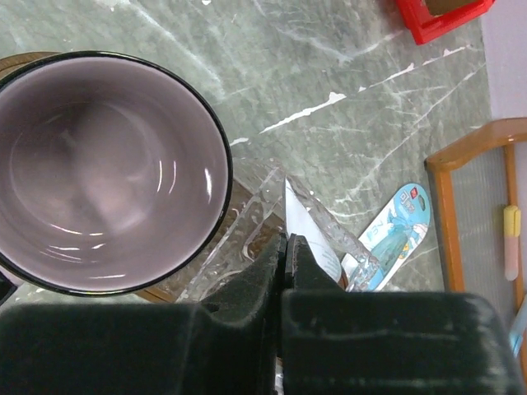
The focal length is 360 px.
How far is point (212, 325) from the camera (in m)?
0.04
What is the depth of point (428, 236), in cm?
44.6
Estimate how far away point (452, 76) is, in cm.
44.3
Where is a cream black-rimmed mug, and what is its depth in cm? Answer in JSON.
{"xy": [92, 160], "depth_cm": 19.2}
